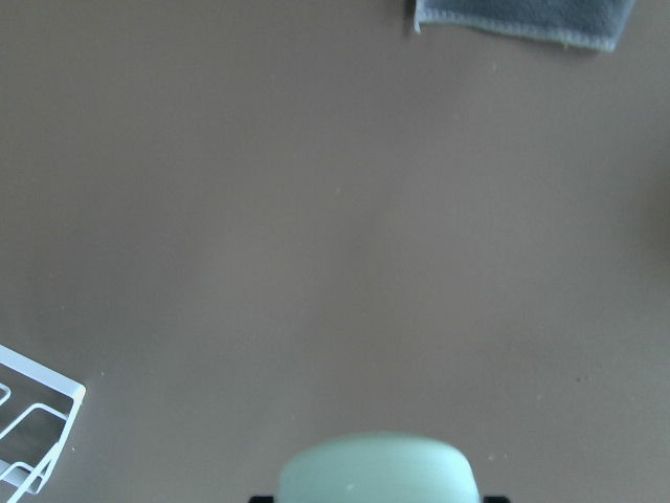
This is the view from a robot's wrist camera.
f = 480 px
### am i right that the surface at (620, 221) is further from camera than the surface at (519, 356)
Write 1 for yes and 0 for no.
0

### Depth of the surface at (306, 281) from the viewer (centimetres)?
roughly 33.2 centimeters

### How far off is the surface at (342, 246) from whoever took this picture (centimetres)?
roughly 31.9 centimeters

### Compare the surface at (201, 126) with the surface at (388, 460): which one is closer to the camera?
the surface at (388, 460)

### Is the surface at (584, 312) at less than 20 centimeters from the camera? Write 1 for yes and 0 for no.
0

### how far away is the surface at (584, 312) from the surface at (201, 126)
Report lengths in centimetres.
roughly 27.4 centimeters

